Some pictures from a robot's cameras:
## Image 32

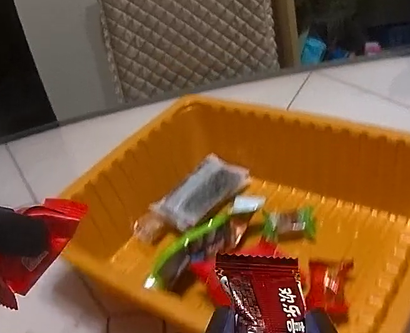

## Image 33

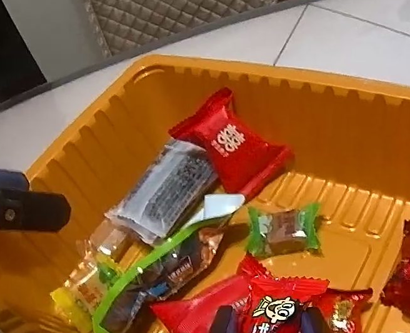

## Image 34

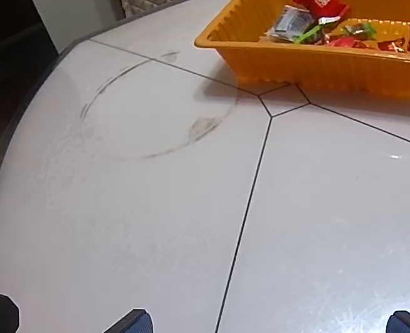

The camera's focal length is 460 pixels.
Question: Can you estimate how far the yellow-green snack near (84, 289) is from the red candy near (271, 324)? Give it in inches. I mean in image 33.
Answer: 6.6 inches or so.

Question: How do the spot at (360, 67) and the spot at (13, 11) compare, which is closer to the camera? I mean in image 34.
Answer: Going with the spot at (360, 67).

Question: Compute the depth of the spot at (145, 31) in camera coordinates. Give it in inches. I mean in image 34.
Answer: Close to 28.6 inches.

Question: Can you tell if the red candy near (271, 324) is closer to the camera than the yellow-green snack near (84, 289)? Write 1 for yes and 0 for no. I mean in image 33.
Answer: 1

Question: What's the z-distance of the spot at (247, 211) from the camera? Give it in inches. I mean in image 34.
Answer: Looks like 16.0 inches.

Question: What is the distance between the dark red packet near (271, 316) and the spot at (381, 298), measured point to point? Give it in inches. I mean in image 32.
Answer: Just about 7.4 inches.

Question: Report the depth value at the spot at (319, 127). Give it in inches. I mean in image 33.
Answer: It's 10.8 inches away.

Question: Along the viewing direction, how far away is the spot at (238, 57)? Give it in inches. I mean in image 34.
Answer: Close to 20.2 inches.

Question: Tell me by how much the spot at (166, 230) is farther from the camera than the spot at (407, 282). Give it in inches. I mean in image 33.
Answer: 3.0 inches.

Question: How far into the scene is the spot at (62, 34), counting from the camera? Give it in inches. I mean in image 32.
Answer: 54.3 inches.

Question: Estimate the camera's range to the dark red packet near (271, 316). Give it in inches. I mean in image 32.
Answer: About 5.4 inches.

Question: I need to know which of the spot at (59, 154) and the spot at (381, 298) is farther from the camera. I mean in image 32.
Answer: The spot at (59, 154) is the farther one.

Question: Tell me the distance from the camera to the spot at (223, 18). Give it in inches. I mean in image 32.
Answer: 44.2 inches.

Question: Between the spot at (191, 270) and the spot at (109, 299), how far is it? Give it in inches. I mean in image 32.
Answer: Just about 3.1 inches.

